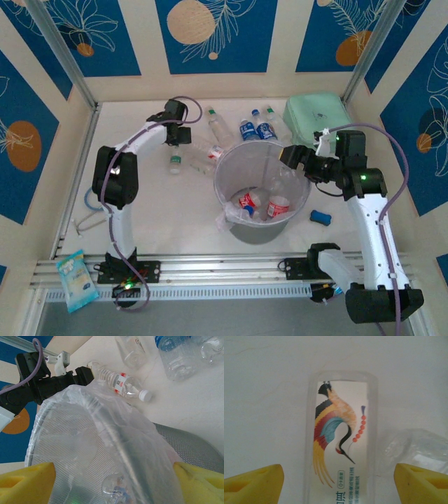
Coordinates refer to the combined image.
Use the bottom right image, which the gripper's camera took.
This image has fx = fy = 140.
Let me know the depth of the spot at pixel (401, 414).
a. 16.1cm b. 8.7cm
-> a
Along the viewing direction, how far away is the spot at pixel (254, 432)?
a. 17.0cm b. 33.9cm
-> a
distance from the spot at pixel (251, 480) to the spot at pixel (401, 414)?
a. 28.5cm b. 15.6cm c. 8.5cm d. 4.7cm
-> b
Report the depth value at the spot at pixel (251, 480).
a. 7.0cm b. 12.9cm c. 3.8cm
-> a
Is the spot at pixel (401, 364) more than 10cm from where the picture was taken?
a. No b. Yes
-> b
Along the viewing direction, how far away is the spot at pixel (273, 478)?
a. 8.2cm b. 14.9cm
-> a
